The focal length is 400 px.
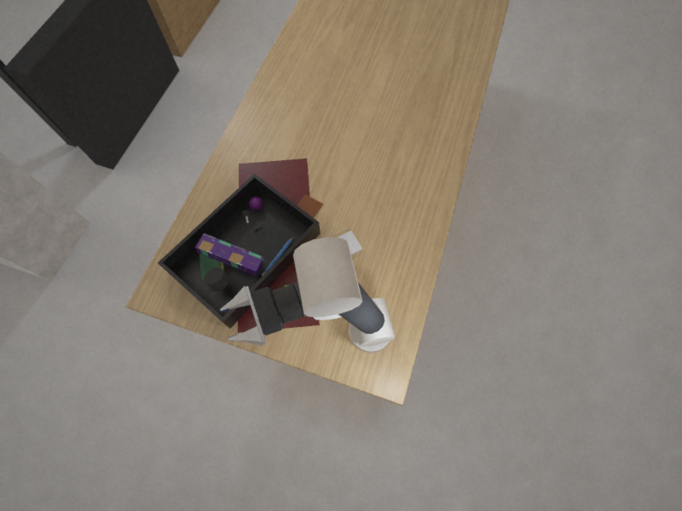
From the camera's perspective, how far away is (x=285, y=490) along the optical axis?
1.534 metres

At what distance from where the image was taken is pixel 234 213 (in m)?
1.233

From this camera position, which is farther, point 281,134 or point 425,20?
point 425,20

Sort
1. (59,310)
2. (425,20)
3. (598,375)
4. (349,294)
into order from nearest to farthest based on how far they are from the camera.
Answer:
(349,294)
(425,20)
(598,375)
(59,310)

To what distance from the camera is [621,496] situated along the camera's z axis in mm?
1524

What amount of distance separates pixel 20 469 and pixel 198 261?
4.067 feet

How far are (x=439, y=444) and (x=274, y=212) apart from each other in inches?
44.72

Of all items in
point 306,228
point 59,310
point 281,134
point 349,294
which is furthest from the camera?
point 59,310

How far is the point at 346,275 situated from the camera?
58.3 centimetres

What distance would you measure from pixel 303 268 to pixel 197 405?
4.374 ft

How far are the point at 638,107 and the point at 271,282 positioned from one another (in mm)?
2379

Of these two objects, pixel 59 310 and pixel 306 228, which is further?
pixel 59 310

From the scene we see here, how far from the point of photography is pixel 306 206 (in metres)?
1.242

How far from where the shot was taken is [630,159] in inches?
83.46

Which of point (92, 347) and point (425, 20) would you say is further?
point (92, 347)

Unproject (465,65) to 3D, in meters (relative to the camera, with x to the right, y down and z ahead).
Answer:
(0.464, -0.708, 1.475)

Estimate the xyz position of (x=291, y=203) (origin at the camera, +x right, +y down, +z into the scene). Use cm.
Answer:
(-14.6, -15.4, 116.4)

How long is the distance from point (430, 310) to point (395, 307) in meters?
0.739

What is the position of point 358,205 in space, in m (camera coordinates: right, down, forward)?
(0.055, -0.157, 1.247)

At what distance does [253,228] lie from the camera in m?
1.213

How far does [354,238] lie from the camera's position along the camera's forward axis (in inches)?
46.96

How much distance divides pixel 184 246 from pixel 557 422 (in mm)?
1588

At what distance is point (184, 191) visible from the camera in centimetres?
205.0
